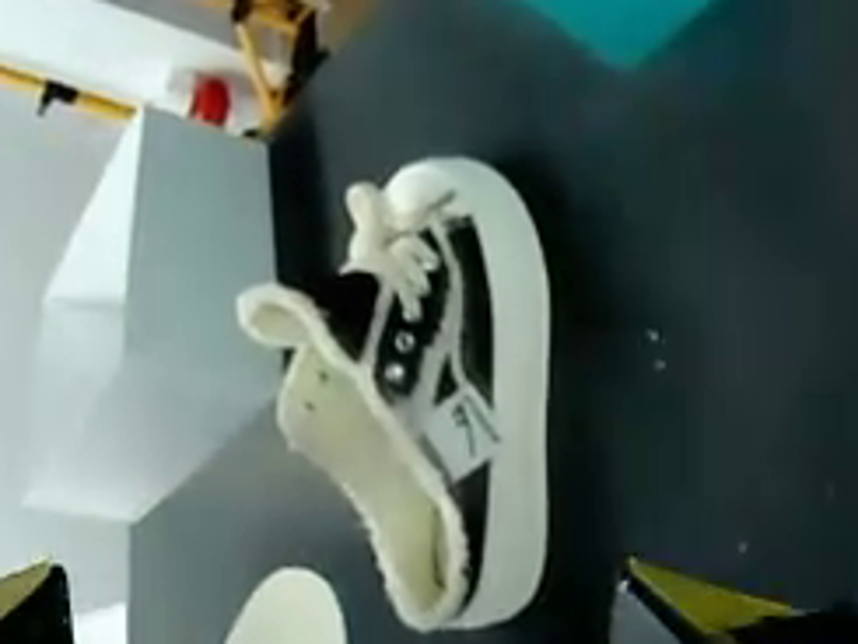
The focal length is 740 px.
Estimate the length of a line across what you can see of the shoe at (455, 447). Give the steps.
Real size ~ 23.9 cm
Opposite edges: (350, 185), (521, 611)
Size in the image = sqrt((521 - 350)**2 + (611 - 185)**2) = 459 px
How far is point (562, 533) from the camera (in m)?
0.337
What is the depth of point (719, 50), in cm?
31.0
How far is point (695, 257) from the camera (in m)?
0.307
